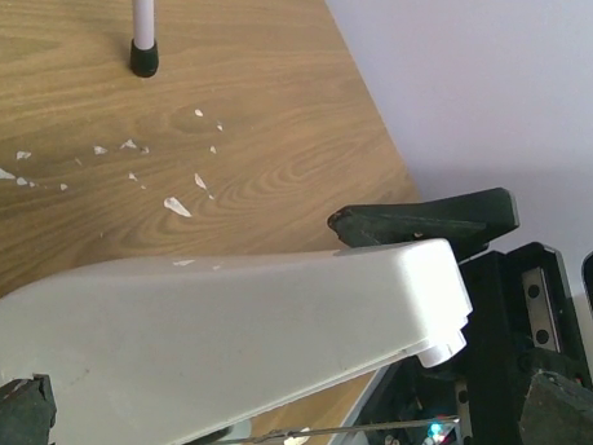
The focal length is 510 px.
i need the depth for pixel (324, 9)

About 66.5 centimeters

i need the depth for pixel (343, 436)

About 40.2 centimeters

i need the depth for pixel (235, 26)

About 48.1 centimeters

